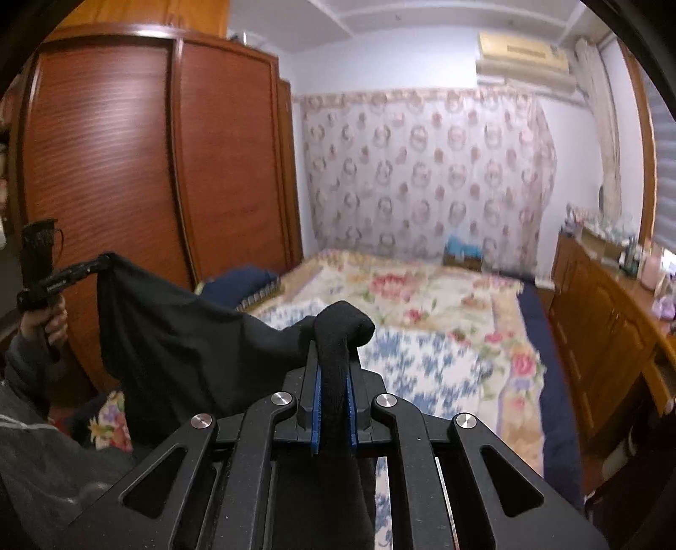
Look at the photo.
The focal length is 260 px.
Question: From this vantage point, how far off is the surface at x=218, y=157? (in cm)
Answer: The camera is 105.4 cm from the surface at x=218, y=157.

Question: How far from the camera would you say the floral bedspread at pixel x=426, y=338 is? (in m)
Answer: 0.555 m.

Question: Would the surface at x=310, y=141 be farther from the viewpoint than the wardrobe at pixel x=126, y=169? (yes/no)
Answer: Yes

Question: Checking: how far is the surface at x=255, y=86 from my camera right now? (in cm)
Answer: I'd estimate 111.2 cm.

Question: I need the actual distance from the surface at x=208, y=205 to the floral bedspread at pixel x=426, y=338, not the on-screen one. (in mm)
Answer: ~1044 mm

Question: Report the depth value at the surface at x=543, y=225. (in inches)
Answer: Roughly 63.0 in from the viewpoint.

